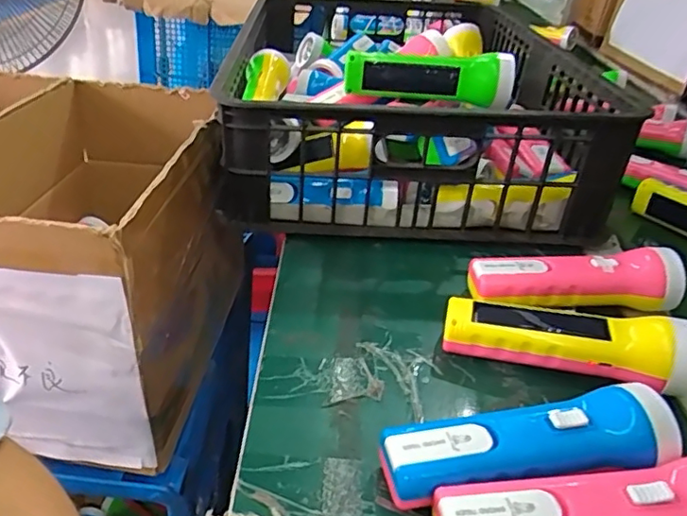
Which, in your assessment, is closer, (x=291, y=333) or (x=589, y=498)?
(x=589, y=498)

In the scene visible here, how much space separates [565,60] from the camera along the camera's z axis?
69.3cm

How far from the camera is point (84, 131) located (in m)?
0.731

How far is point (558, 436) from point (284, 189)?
1.100ft

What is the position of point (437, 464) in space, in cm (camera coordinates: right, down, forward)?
(5.1, 11.4, 32.9)

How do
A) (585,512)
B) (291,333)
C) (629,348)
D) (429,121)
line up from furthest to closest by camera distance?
1. (429,121)
2. (291,333)
3. (629,348)
4. (585,512)

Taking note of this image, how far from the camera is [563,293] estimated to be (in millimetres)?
494

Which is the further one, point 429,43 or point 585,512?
point 429,43

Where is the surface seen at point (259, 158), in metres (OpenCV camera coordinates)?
(-0.080, -0.094, 0.545)

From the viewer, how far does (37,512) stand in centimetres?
23.7

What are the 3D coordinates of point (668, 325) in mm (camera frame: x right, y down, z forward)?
(220, 46, 418)

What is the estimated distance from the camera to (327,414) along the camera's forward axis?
0.392 meters

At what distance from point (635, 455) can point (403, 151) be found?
364 mm

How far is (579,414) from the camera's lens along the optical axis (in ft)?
1.144

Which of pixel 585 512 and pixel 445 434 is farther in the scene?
pixel 445 434

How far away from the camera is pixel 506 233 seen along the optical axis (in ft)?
1.936

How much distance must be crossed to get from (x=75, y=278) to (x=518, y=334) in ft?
1.077

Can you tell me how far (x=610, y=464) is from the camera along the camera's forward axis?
13.20 inches

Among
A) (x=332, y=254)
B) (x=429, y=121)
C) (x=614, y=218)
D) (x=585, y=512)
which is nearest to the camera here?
(x=585, y=512)

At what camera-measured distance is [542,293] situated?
1.615 ft

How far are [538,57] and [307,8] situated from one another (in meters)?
0.421

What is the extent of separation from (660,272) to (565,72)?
0.297 m

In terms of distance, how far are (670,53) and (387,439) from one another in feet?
3.841
